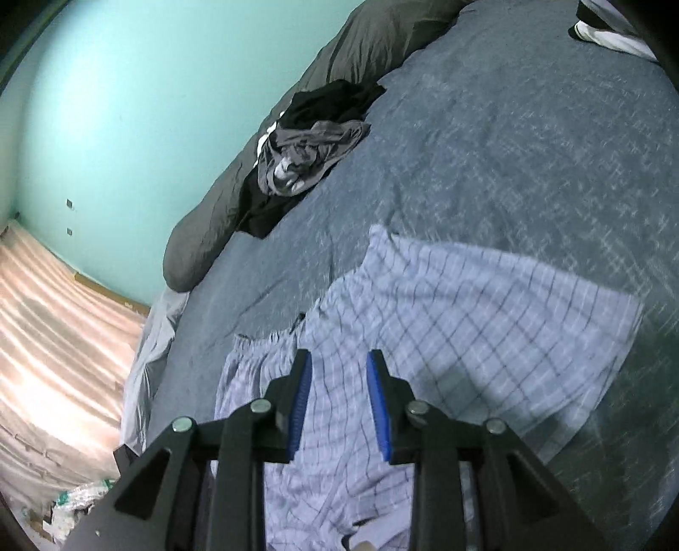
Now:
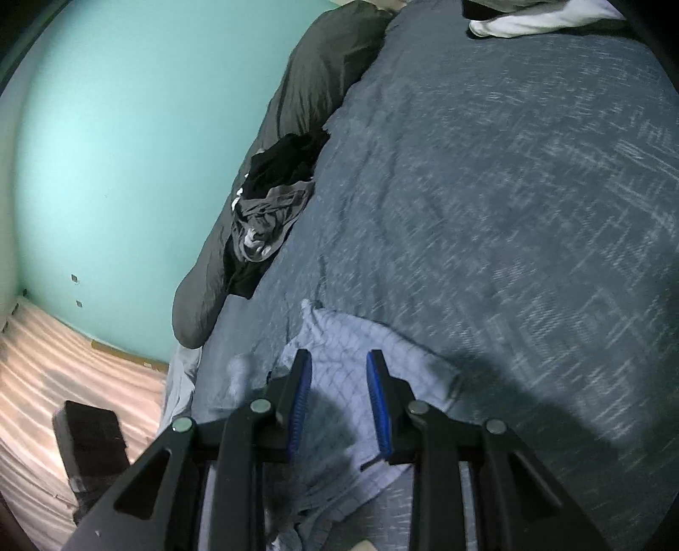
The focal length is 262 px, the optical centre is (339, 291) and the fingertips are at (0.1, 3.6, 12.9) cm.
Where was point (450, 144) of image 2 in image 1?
[568, 107]
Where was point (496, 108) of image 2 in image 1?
[610, 95]
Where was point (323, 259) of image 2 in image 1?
[398, 187]
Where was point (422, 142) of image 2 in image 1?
[530, 99]
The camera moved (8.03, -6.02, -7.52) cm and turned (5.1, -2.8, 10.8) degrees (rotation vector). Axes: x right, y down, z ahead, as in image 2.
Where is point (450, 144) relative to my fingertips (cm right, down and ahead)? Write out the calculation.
Match in image 1: (568, 107)
Lens distortion: too large to triangulate
Depth ≈ 20.7 cm
Right of the camera ≈ 10.7 cm
Down from the camera ≈ -14.3 cm
Offset = (right, down, depth) − fingertips = (10.7, -14.3, 20.7) − (0.1, 3.6, 12.9) = (10.6, -17.9, 7.8) cm
Between the fingers? no
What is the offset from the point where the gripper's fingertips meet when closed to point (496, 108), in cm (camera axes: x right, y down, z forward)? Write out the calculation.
Match in image 1: (610, 95)
Lens distortion: too large to triangulate
Depth ≈ 15.6 cm
Right of the camera ≈ 13.9 cm
Down from the camera ≈ -16.2 cm
Offset = (right, down, depth) − fingertips = (13.9, -16.2, 15.6) − (0.1, 3.6, 12.9) = (13.8, -19.8, 2.7) cm
Between the fingers? no
